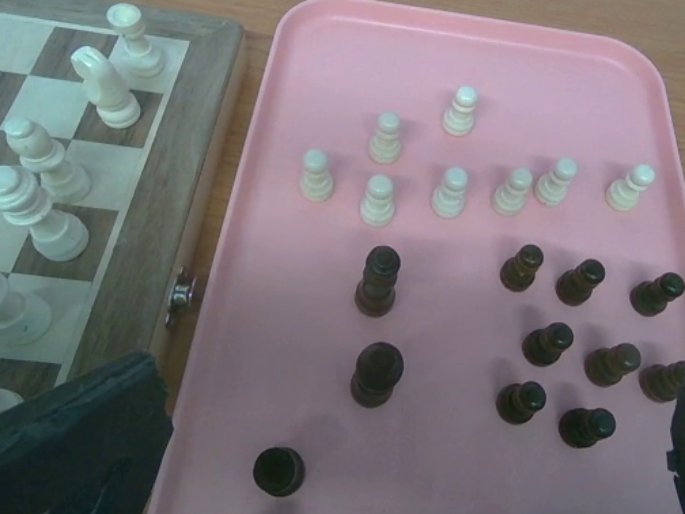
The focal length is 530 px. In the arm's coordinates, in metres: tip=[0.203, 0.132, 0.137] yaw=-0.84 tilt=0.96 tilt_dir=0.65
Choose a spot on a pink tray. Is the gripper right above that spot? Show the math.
Pink tray: at (427, 463)
Going straight down, the gripper lands at: (385, 452)
Gap right in the image ≈ 0.017 m
Gap up in the image ≈ -0.004 m
Image right, in the arm's axes = (cos(yaw), sin(yaw)) = (cos(-0.84), sin(-0.84)) = (0.667, -0.745)
Image up, in the arm's axes = (-sin(yaw), cos(yaw)) = (0.745, 0.667)
Move = gap right × image right + gap up × image up = 0.017 × (0.667, -0.745) + (-0.004) × (0.745, 0.667) = (0.008, -0.015) m
Goal = tip + move = (0.203, 0.132) + (0.008, -0.015) = (0.211, 0.117) m
Length of the move = √(0.008² + (-0.015)²) = 0.017 m
Lined up (within 0.02 m)? 0.017 < 0.02, so yes
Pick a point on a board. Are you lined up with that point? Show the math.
Board: at (152, 167)
Going straight down, the gripper lands at: (385, 452)
Gap right in the image ≈ -0.105 m
Gap up in the image ≈ 0.106 m
Image right, in the arm's axes = (cos(yaw), sin(yaw)) = (cos(-0.84), sin(-0.84)) = (0.667, -0.745)
Image up, in the arm's axes = (-sin(yaw), cos(yaw)) = (0.745, 0.667)
Move = gap right × image right + gap up × image up = -0.105 × (0.667, -0.745) + 0.106 × (0.745, 0.667) = (0.009, 0.149) m
Goal = tip + move = (0.203, 0.132) + (0.009, 0.149) = (0.212, 0.281) m
Length of the move = √(0.009² + 0.149²) = 0.149 m
Lined up (within 0.02 m)? 0.149 ≥ 0.02, so no
